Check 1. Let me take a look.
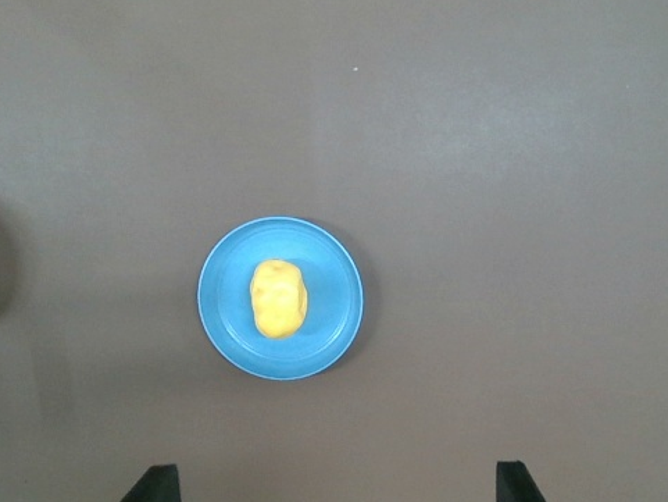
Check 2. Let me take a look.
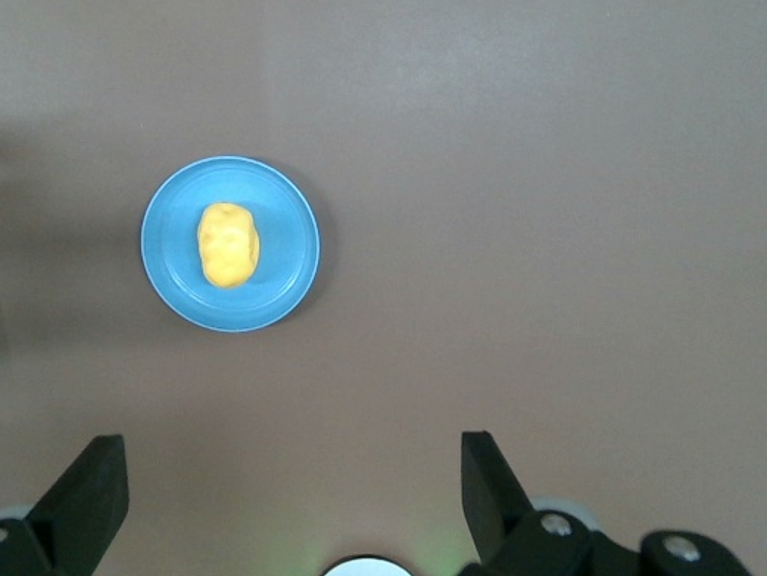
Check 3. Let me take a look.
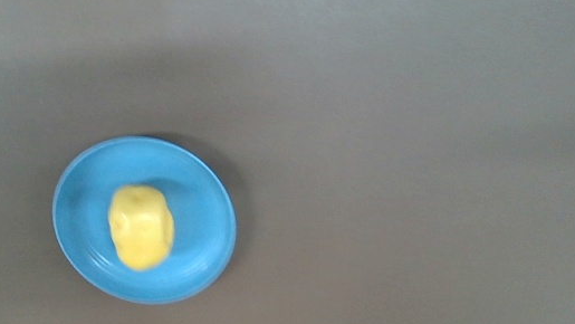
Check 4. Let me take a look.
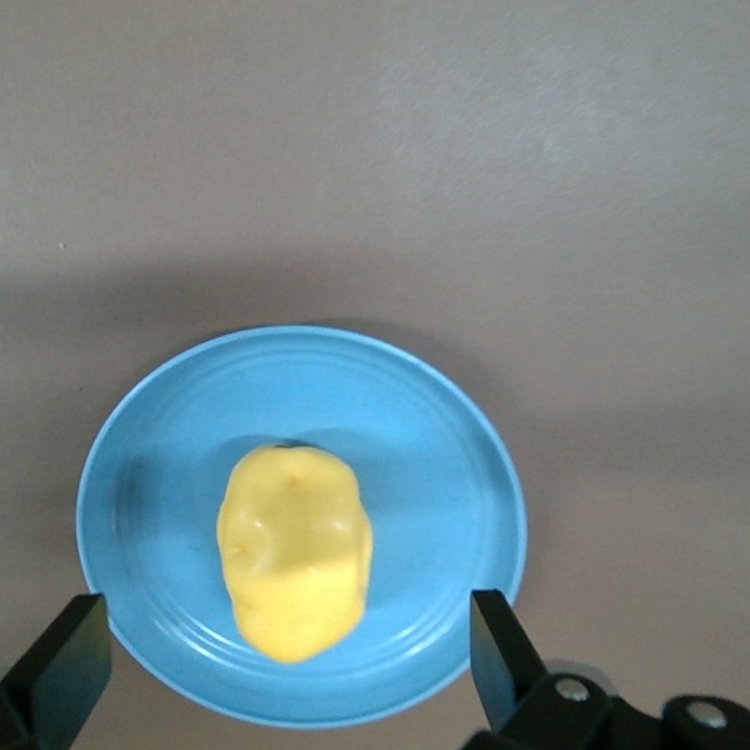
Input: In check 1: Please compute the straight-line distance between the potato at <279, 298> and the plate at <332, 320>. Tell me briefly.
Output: About 80 mm, straight-line.
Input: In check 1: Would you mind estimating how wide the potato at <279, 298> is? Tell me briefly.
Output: Roughly 62 mm.
